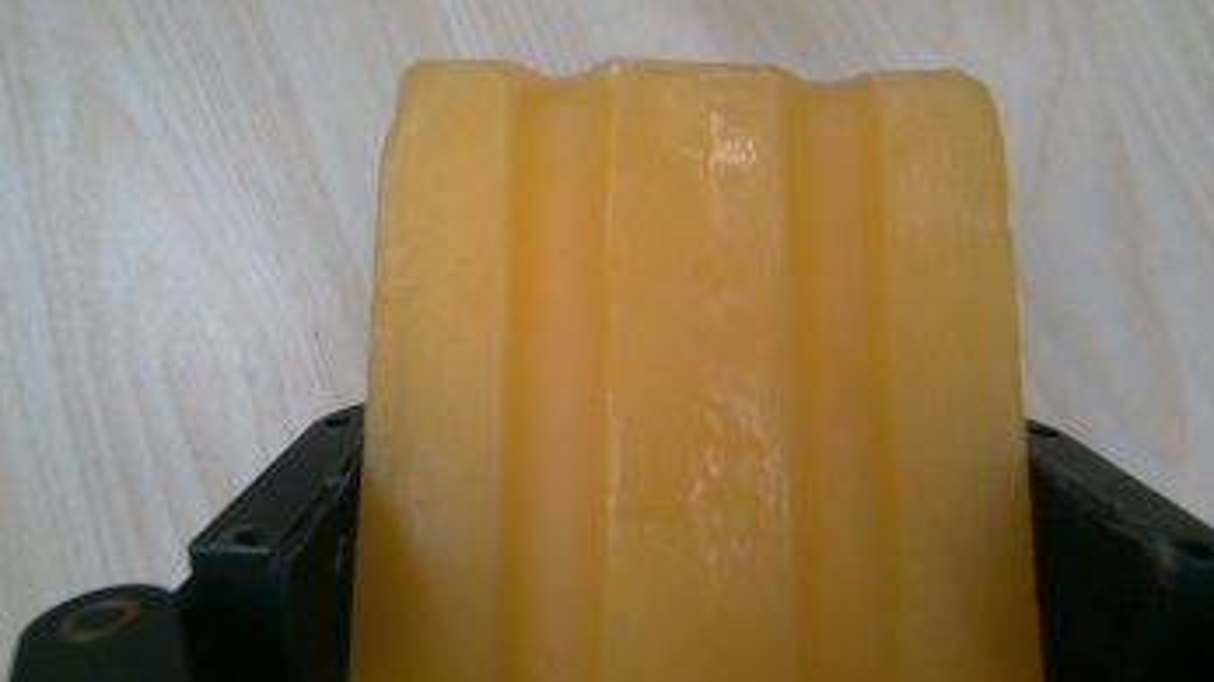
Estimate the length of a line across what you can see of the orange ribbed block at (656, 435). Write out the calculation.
Physical size ≈ 6.8 cm
Edges: (369, 435), (1019, 435)
Apparent size = 1019 - 369 = 650 px
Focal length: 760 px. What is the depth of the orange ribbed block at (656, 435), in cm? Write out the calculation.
Depth = focal length · physical size / apparent size = 760 · 6.8 / 650 = 8.0 cm
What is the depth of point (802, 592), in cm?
7.6
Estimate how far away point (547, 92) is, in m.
0.085
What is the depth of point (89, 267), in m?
0.143
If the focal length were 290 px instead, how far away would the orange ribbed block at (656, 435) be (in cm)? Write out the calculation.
Depth = focal length · physical size / apparent size = 290 · 6.8 / 650 = 3.0 cm
